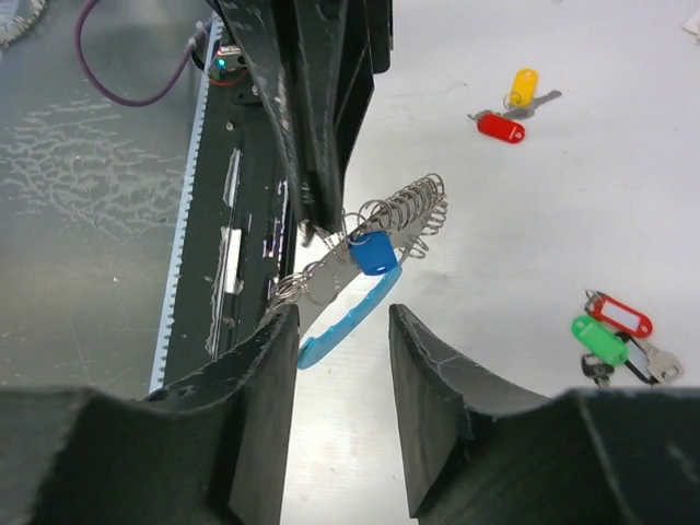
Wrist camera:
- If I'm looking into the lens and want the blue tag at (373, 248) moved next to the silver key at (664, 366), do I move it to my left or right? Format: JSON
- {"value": "left"}
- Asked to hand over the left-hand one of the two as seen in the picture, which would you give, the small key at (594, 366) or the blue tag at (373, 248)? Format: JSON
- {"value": "the blue tag"}
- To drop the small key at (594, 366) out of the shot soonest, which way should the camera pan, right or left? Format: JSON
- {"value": "left"}
